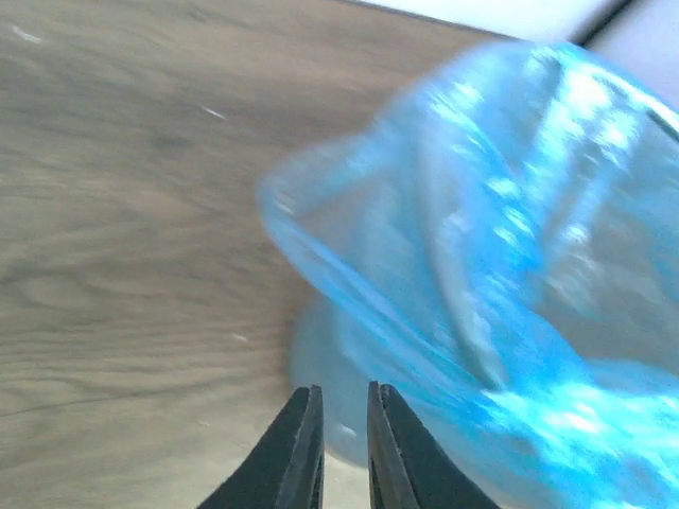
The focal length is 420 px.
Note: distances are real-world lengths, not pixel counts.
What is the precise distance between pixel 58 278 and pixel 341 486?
0.28 m

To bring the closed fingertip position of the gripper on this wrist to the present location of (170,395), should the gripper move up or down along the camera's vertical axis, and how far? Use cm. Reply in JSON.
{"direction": "down", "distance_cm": 7.3}

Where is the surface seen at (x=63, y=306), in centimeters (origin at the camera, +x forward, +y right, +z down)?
(31.9, -21.8, 3.8)

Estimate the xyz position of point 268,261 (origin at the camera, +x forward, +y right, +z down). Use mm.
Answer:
(402, -72, 3)

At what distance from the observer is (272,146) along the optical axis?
1.501ft

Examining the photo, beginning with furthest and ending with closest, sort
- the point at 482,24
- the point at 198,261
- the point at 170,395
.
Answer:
the point at 482,24 → the point at 198,261 → the point at 170,395

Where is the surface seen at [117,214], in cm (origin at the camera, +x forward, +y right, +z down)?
(36.3, -20.0, -3.8)

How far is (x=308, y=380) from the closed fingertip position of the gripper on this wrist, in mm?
287

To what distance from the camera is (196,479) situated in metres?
0.31

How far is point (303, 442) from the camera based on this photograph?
71mm

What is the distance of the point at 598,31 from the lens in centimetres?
82.7

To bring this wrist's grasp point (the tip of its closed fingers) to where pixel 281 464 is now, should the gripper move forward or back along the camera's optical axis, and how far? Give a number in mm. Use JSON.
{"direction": "back", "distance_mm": 35}

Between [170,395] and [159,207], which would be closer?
[170,395]

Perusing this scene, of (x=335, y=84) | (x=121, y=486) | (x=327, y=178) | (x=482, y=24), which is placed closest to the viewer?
(x=121, y=486)

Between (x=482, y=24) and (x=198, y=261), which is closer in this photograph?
(x=198, y=261)

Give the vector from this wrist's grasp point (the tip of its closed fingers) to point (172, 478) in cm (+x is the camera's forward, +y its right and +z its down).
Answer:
(20.7, -12.7, 12.8)

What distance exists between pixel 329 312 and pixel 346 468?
13.8 cm

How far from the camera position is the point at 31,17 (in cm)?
40.7

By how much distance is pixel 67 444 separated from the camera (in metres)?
0.29

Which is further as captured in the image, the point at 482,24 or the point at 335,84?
the point at 482,24

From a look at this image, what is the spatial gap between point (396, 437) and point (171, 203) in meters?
0.37

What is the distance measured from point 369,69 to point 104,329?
0.46m

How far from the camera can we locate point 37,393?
0.957ft

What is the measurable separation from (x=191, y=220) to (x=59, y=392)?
17.3 cm

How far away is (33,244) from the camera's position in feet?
1.08

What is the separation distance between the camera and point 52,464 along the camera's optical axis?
28.0 cm

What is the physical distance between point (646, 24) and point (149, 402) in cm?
100.4
